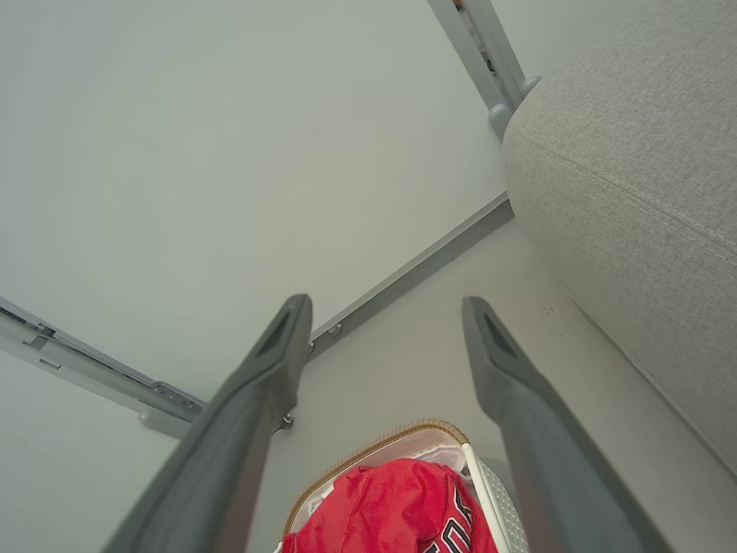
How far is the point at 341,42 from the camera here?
1.888 ft

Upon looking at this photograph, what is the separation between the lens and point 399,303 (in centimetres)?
86.6

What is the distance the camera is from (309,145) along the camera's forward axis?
0.65m

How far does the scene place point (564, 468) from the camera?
61 mm

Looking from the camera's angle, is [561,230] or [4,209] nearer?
[561,230]

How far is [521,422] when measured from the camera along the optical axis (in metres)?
0.07

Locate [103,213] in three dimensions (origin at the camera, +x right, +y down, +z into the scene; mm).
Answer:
(-475, -112, 668)

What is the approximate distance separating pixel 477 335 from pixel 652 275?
0.21 meters

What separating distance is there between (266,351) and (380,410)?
66.5 cm

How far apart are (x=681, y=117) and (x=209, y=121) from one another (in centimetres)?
61.7

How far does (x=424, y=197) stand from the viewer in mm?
730

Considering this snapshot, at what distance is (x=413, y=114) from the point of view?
25.37 inches

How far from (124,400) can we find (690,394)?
0.92 metres

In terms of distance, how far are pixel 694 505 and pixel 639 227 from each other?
32.5 cm

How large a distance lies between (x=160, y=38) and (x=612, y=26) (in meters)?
0.58

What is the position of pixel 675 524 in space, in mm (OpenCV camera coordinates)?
(310, 251, 360)

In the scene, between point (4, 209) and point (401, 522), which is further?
point (4, 209)

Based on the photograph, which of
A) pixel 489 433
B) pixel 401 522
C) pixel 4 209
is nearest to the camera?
pixel 401 522

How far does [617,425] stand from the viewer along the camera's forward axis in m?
0.45

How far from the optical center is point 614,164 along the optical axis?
0.27 m

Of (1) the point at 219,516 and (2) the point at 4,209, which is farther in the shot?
(2) the point at 4,209

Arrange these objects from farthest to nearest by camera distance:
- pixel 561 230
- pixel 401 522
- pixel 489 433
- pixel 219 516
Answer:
pixel 489 433, pixel 401 522, pixel 561 230, pixel 219 516

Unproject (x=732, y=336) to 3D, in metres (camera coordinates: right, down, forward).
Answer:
(0.195, 0.032, 0.193)
